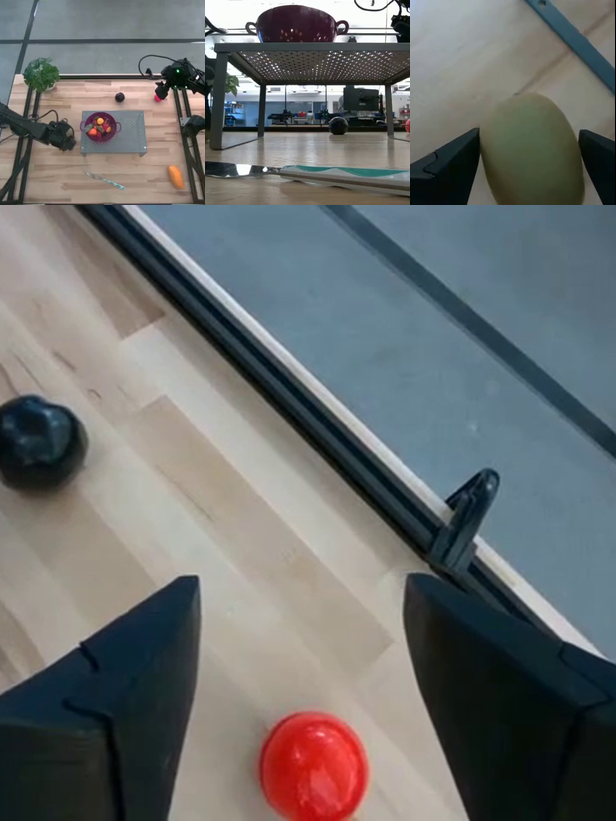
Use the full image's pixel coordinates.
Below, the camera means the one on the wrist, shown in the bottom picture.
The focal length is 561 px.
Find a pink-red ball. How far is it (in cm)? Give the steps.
Position in the image: (314, 767)
Opposite edges: (259, 766), (369, 766)
Size in the image = 369 − 259 = 110 px
Real size ≈ 5.5 cm
Distance = focal length × real size ÷ size in the image = 561 × 5.5 ÷ 110 = 28.1 cm
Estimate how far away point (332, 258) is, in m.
1.652
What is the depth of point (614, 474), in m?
1.501
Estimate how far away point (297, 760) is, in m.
0.274
